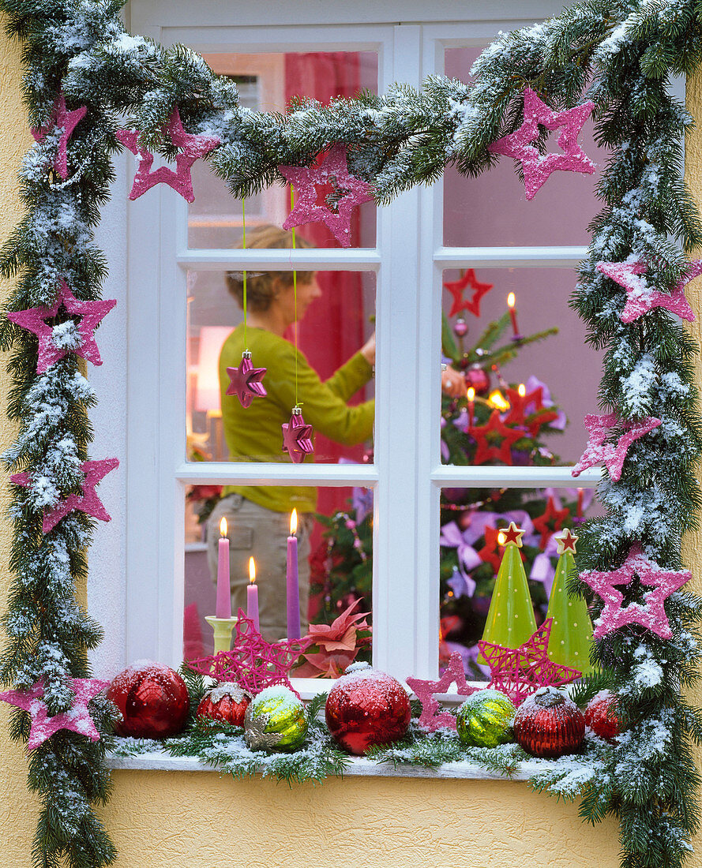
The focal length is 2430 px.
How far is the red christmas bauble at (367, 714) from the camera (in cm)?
340.2
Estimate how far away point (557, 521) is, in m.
4.09
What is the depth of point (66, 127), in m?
3.38
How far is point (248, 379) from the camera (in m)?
3.60
